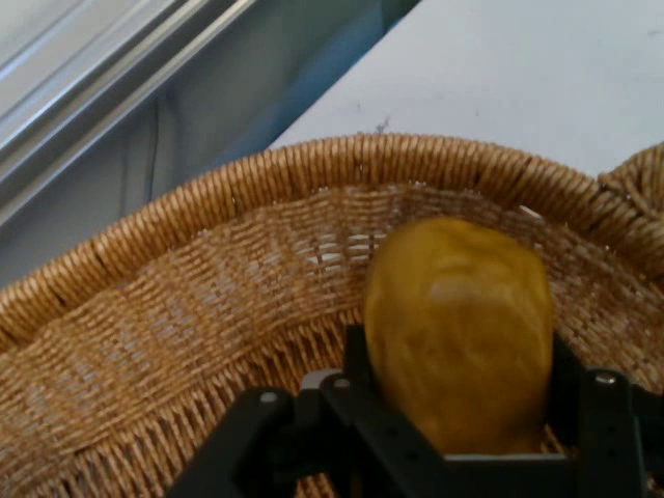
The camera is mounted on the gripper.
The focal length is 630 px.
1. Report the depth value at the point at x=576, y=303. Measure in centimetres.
About 23.3cm.
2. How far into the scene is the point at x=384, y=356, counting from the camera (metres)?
About 0.150m.
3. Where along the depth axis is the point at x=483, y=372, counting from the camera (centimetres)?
About 14.4cm.
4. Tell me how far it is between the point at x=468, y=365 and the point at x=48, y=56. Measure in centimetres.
About 32.2cm.
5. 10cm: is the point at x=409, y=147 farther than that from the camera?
Yep.
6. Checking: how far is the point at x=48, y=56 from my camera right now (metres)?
About 0.362m.
